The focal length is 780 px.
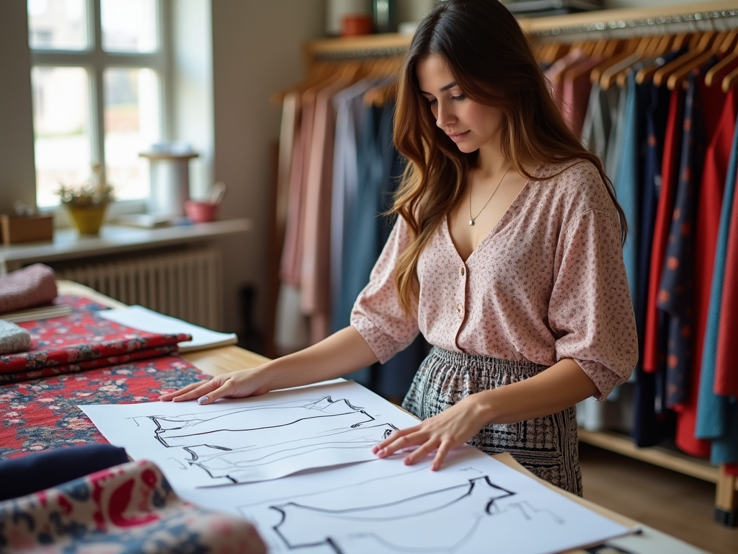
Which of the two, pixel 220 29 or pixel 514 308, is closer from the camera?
pixel 514 308

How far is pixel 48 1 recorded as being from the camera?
2832 millimetres

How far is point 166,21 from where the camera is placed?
3223 mm

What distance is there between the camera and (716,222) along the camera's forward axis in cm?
213

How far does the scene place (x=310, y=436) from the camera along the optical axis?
110 centimetres

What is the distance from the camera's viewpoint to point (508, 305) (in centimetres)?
128

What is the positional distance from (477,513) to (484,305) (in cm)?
48

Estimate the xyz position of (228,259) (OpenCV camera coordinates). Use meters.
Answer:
(-0.60, -0.08, 3.37)

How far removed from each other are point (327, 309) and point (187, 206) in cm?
70

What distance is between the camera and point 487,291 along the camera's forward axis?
129 cm

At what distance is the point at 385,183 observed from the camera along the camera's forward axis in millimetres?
2861

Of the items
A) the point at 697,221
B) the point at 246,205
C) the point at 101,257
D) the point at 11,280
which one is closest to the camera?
the point at 11,280

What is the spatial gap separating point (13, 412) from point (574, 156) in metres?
0.97

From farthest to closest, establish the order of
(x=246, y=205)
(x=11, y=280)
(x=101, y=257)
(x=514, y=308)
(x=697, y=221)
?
(x=246, y=205) → (x=101, y=257) → (x=697, y=221) → (x=11, y=280) → (x=514, y=308)

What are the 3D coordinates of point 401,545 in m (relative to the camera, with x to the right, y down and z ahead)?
(0.03, 0.28, 0.81)

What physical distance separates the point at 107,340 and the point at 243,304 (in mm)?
1954

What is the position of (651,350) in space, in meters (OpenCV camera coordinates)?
(0.82, 0.21, 2.26)

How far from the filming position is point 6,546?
73 cm

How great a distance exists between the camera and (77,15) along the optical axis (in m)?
2.94

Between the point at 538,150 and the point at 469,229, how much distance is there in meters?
0.19

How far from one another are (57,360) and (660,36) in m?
1.97

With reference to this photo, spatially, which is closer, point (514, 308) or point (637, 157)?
point (514, 308)
